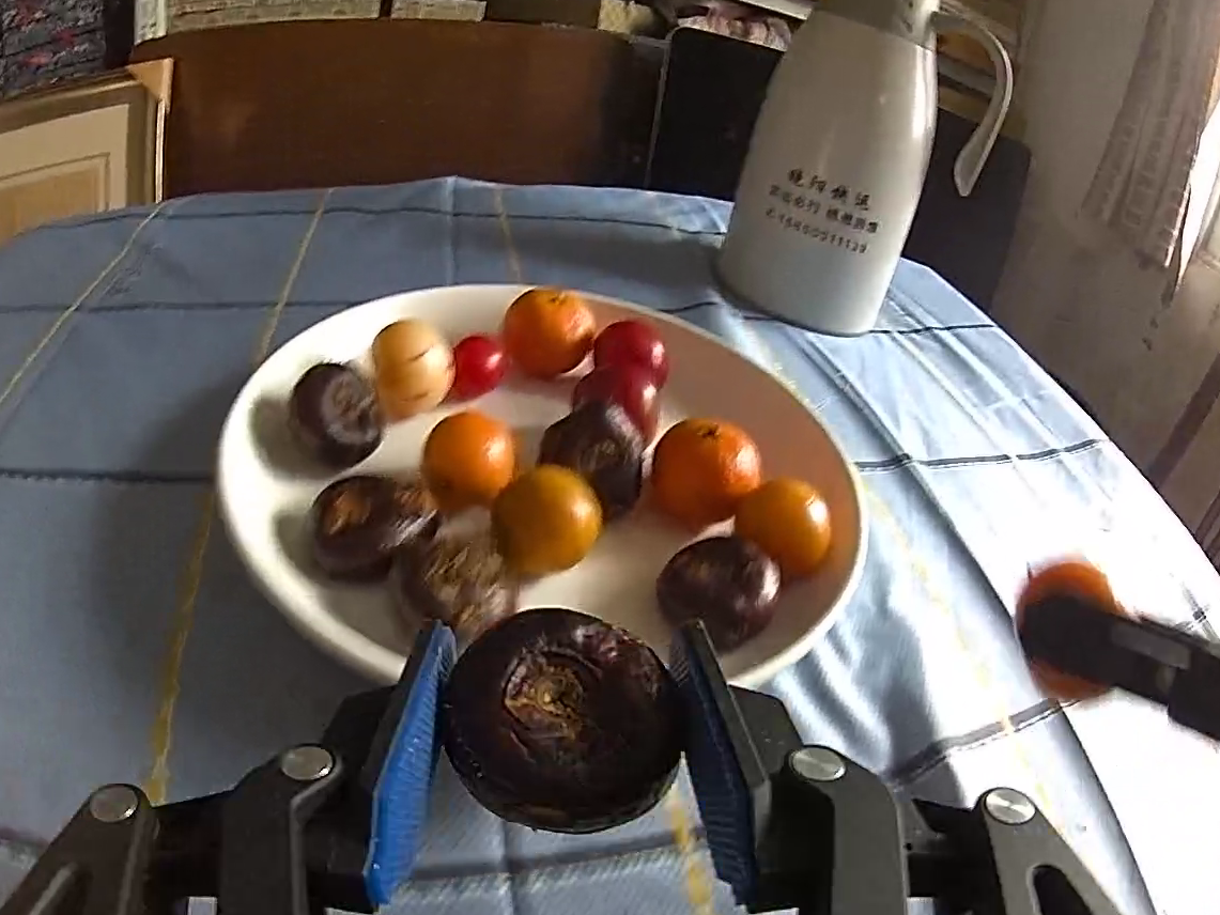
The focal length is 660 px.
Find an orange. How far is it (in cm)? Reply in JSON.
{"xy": [703, 462], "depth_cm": 24.5}
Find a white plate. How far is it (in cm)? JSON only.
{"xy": [262, 491], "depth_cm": 22.0}
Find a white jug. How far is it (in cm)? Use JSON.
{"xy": [833, 176], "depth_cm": 39.3}
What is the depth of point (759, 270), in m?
0.462
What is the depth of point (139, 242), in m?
0.428
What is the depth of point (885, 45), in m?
0.337
